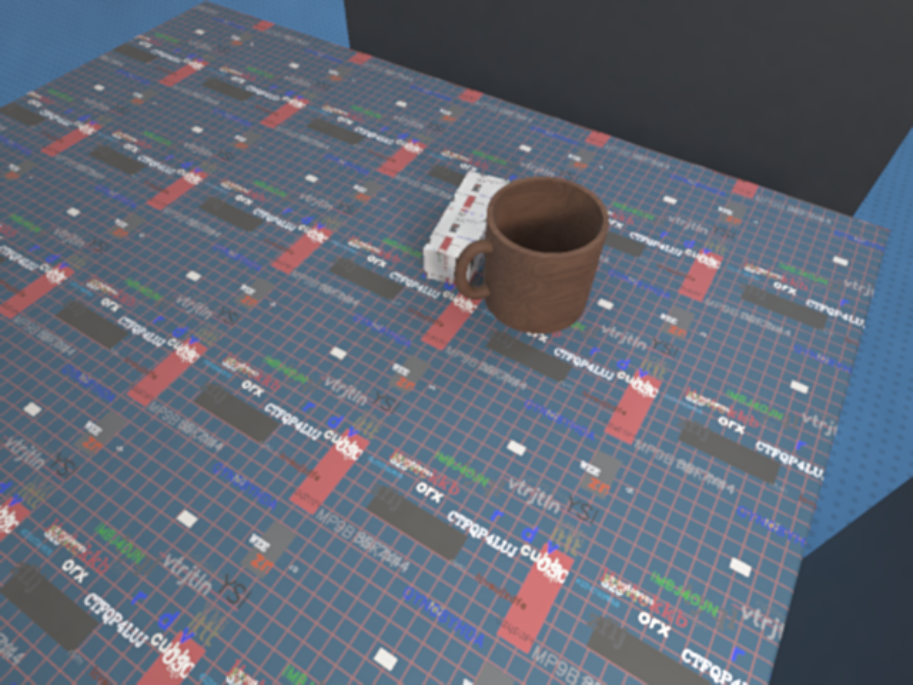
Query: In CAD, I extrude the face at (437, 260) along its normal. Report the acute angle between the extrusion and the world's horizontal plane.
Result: 1 deg
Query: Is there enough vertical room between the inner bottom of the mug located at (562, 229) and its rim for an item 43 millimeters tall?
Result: Yes
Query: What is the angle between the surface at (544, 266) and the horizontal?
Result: 90 deg
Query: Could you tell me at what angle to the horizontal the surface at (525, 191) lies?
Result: 90 deg
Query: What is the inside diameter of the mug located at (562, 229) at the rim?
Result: 80 millimeters
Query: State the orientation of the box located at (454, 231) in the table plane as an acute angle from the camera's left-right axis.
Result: 69 deg
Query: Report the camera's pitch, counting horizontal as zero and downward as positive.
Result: 52 deg
